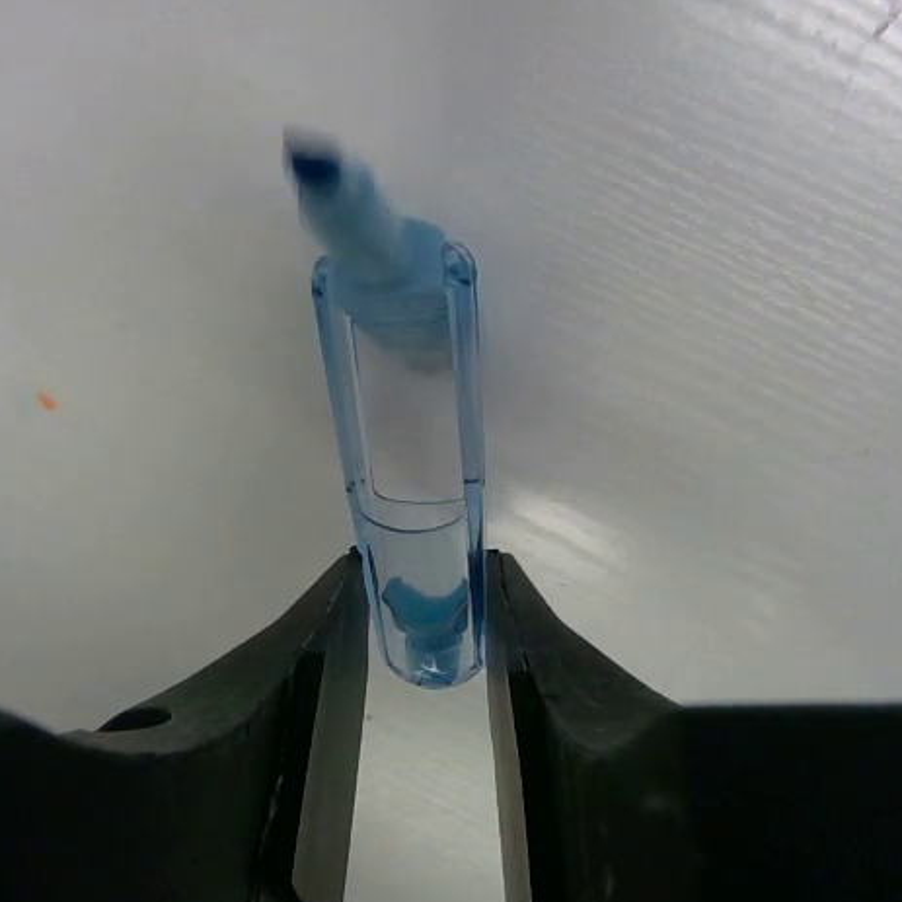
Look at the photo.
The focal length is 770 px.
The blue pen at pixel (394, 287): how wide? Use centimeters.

3.3

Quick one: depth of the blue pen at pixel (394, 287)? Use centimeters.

14.8

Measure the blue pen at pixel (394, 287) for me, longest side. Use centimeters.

10.8

